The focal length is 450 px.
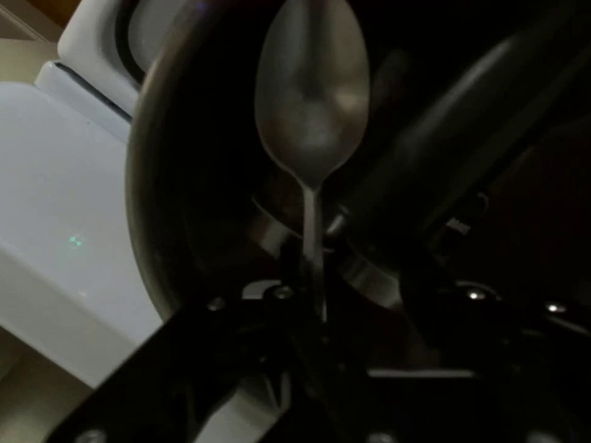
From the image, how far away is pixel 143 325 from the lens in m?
0.175

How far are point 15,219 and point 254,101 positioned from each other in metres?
0.105

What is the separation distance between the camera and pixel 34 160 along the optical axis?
0.630ft

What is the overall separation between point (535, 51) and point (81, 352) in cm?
18.8

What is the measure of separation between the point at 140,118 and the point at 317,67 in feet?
0.187

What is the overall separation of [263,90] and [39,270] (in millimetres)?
107

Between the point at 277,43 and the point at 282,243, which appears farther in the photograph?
the point at 282,243

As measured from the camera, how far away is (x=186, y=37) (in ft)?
0.393

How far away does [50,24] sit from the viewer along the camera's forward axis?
40.98 inches

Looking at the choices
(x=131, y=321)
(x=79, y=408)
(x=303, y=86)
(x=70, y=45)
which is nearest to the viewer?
(x=79, y=408)

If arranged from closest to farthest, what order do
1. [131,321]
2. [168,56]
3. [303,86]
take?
[168,56], [303,86], [131,321]

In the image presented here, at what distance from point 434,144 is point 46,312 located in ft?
0.501

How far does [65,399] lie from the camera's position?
23.3 cm

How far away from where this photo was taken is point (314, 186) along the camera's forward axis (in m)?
0.154

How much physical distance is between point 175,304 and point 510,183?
0.441 feet

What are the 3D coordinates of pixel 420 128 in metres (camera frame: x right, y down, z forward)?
(0.039, -0.029, 0.144)

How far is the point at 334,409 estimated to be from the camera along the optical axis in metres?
0.075

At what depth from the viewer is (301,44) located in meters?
0.141

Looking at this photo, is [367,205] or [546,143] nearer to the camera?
[367,205]

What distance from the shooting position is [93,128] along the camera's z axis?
227 millimetres

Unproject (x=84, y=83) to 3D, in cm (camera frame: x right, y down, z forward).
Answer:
(-11.7, -7.6, 24.4)

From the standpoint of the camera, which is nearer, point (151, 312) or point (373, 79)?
point (373, 79)

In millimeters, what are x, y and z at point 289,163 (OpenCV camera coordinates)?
(-2, -20, 154)
